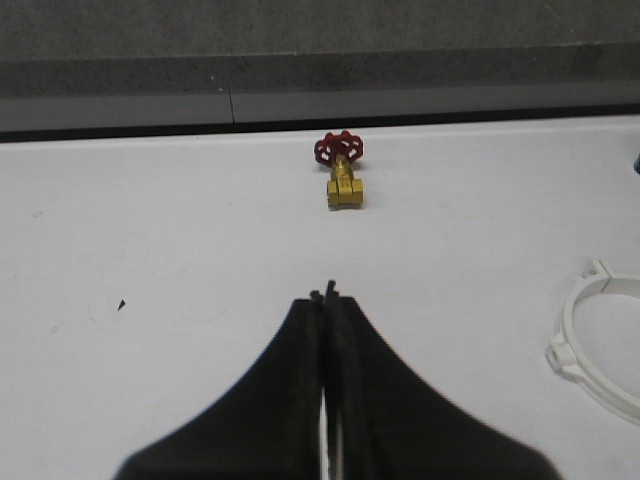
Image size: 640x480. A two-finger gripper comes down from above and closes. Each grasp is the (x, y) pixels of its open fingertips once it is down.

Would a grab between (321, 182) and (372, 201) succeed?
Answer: Yes

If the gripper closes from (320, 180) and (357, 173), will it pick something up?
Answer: Yes

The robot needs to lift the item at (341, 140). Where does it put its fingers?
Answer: [[318, 176], [360, 170]]

